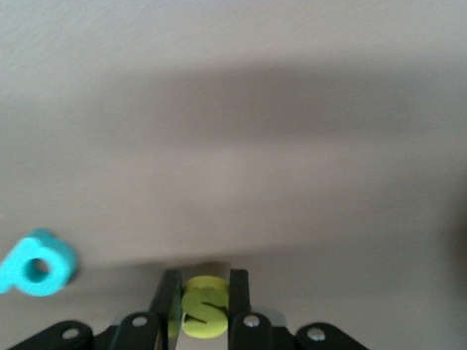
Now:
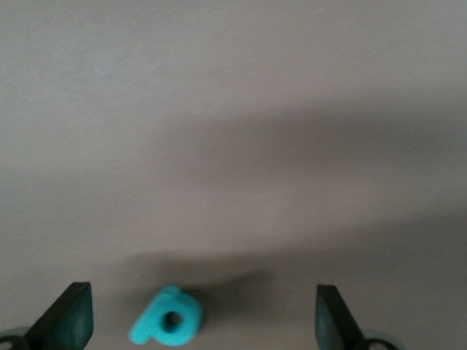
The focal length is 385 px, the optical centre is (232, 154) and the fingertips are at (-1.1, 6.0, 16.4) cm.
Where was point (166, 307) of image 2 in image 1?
[32, 253]
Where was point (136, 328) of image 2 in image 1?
out of view
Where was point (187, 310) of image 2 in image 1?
[57, 258]
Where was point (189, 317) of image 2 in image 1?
[59, 266]
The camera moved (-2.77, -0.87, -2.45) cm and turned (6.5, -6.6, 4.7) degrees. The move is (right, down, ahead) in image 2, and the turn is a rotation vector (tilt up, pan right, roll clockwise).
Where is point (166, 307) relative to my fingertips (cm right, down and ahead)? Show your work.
In image 1: (32, 253)
Lens distortion: small
Without the rotation = (32, 253) rotated by (-6.5, 6.6, -4.7) degrees = (89, 309)
Shift in x = 89 - 166 = -77 px
Pixels from centre = 89 - 232 = -143 px
Depth = (focal length * move right - pixels from centre * move ahead) / shift = (385 * (-2.77) - (-143) * (-2.45)) / (-77) = (-1066.45 - 350.35) / (-77) = -1416.8 / (-77) = 18.4 cm
Right of the camera = (x - centre x) * depth / focal length = (166 - 232) * 18.4 / 385 = -3.2 cm
Down from the camera = (y - centre y) * depth / focal length = (307 - 154) * 18.4 / 385 = 7.3 cm
Offset = (right, down, depth) - fingertips = (-3.2, 7.3, 18.4) - (-1.1, 6.0, 16.4) = (-2.1, 1.3, 2.0) cm
Between the fingers? no
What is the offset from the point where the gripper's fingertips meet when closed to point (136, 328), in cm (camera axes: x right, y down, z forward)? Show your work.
In image 1: out of view, so can't triangulate
Depth: about 18.2 cm
Right of the camera = (x - centre x) * depth / focal length = (136 - 232) * 18.2 / 385 = -4.5 cm
Down from the camera = (y - centre y) * depth / focal length = (328 - 154) * 18.2 / 385 = 8.2 cm
Offset = (right, down, depth) - fingertips = (-4.5, 8.2, 18.2) - (-1.1, 6.0, 16.4) = (-3.4, 2.2, 1.8) cm
Between the fingers? no
